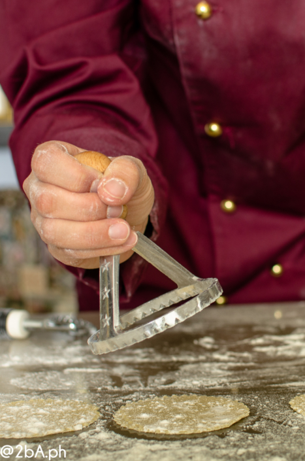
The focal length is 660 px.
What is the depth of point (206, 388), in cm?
45.4
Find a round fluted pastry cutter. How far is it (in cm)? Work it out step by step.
Pixel: (164, 263)
Edge pixels: (103, 155), (156, 333)
Size in the image = √((156 − 103)² + (333 − 155)²) = 186 px
Real size ≈ 11.8 cm
Depth = focal length × real size / size in the image = 660 × 11.8 / 186 = 41.9 cm
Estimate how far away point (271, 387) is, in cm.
45.0
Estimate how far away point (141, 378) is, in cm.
48.0
